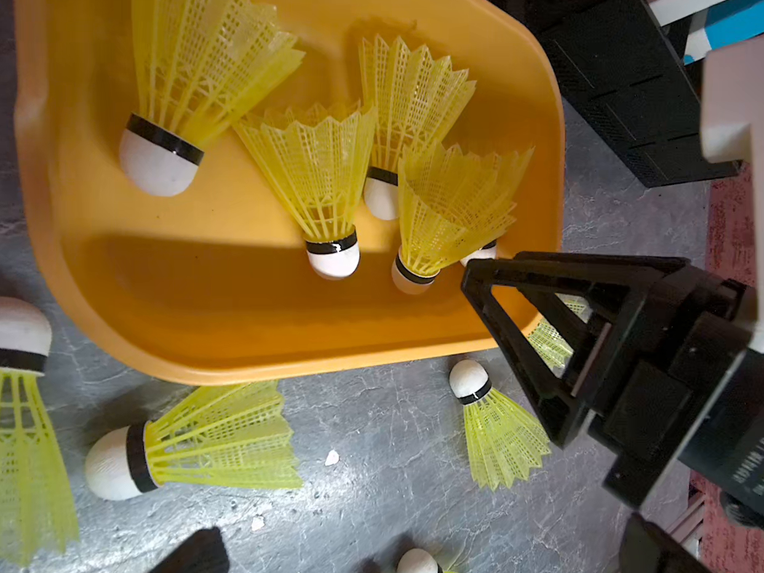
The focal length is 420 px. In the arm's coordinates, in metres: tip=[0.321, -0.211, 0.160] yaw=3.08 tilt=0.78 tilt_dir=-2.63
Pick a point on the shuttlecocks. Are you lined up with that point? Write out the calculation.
Shuttlecocks: at (197, 437)
Where the gripper would land if it went straight down: (278, 433)
Error right in the image ≈ -0.025 m
Error up in the image ≈ -0.002 m
Image right, in the arm's axes = (cos(yaw), sin(yaw)) = (cos(3.08), sin(3.08)) = (-0.998, 0.062)
Image up, in the arm's axes = (-sin(yaw), cos(yaw)) = (-0.062, -0.998)
Move = error right * image right + error up * image up = -0.025 * (-0.998, 0.062) + (-0.002) * (-0.062, -0.998) = (0.025, 0.000) m
New position = tip + move = (0.321, -0.211) + (0.025, 0.000) = (0.346, -0.211) m
Distance to move = sqrt(0.025^2 + 0.000^2) = 0.025 m
Lined up (within 0.02 m)? 0.025 >= 0.02, so no
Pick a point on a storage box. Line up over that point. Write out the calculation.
Storage box: at (50, 213)
Where the gripper would land if it went straight down: (278, 433)
Error right in the image ≈ -0.063 m
Error up in the image ≈ 0.073 m
Image right, in the arm's axes = (cos(yaw), sin(yaw)) = (cos(3.08), sin(3.08)) = (-0.998, 0.062)
Image up, in the arm's axes = (-sin(yaw), cos(yaw)) = (-0.062, -0.998)
Move = error right * image right + error up * image up = -0.063 * (-0.998, 0.062) + 0.073 * (-0.062, -0.998) = (0.058, -0.077) m
New position = tip + move = (0.321, -0.211) + (0.058, -0.077) = (0.379, -0.288) m
Distance to move = sqrt(0.058^2 + (-0.077)^2) = 0.096 m
Lined up before the move (within 0.02 m)? 0.096 >= 0.02, so no
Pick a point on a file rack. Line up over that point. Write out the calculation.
File rack: at (625, 91)
Where the gripper would land if it went straight down: (278, 433)
Error right in the image ≈ 0.290 m
Error up in the image ≈ 0.197 m
Image right, in the arm's axes = (cos(yaw), sin(yaw)) = (cos(3.08), sin(3.08)) = (-0.998, 0.062)
Image up, in the arm's axes = (-sin(yaw), cos(yaw)) = (-0.062, -0.998)
Move = error right * image right + error up * image up = 0.290 * (-0.998, 0.062) + 0.197 * (-0.062, -0.998) = (-0.302, -0.179) m
New position = tip + move = (0.321, -0.211) + (-0.302, -0.179) = (0.019, -0.390) m
Distance to move = sqrt((-0.302)^2 + (-0.179)^2) = 0.351 m
Lined up before the move (within 0.02 m)? 0.351 >= 0.02, so no
